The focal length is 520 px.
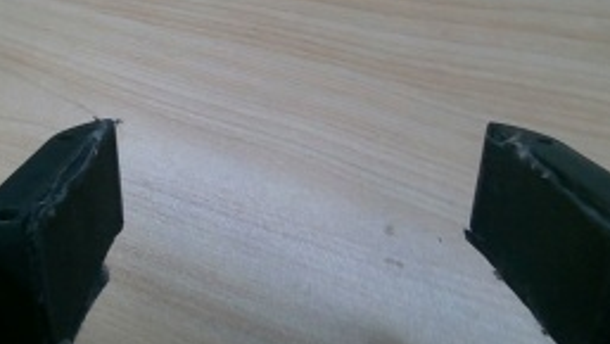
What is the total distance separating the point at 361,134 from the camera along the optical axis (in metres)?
0.160

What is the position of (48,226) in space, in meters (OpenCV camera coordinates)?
(-0.034, 0.007, 0.066)

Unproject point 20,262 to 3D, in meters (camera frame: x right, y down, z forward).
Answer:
(-0.036, 0.012, 0.063)

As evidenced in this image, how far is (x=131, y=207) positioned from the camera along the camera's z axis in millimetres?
141

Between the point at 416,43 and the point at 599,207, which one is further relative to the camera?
the point at 416,43

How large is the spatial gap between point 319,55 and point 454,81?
0.046 m

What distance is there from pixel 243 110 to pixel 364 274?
6.3 cm

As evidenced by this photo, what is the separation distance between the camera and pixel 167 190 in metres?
0.144

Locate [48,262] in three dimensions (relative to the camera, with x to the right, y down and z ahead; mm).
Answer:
(-34, 12, 66)

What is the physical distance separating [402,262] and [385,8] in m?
0.101

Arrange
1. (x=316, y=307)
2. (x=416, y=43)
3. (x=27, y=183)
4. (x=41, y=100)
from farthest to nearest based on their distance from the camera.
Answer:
(x=416, y=43) > (x=41, y=100) > (x=316, y=307) > (x=27, y=183)

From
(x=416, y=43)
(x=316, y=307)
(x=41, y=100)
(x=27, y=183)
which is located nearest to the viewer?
(x=27, y=183)

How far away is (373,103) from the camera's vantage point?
0.167 meters

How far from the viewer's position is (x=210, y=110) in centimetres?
16.1

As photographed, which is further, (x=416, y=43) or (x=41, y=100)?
(x=416, y=43)

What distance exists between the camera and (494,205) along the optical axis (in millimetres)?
93

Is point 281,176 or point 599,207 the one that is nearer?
point 599,207

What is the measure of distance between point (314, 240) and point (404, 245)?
0.078 ft

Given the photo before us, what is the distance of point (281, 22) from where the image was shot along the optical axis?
18.6 cm

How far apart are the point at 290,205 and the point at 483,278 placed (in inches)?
2.06

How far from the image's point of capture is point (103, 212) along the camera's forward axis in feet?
0.281

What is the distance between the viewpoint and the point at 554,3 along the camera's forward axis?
20.1 centimetres
